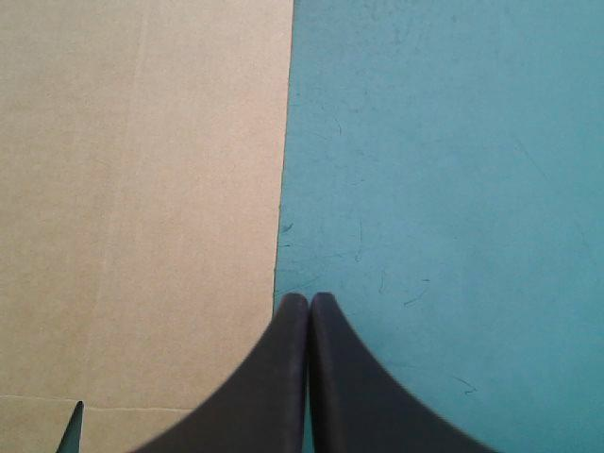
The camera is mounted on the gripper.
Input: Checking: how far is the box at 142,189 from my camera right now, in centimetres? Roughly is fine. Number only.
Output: 29
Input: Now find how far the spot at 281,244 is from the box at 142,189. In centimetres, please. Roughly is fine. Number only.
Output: 9
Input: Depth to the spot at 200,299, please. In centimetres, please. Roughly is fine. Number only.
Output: 27
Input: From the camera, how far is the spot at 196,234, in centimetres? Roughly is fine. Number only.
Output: 28
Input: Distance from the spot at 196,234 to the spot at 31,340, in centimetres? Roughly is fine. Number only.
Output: 11
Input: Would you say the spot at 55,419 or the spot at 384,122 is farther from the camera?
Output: spot at 384,122
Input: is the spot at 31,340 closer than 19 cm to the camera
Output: no
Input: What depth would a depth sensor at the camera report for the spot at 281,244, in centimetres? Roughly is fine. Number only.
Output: 28
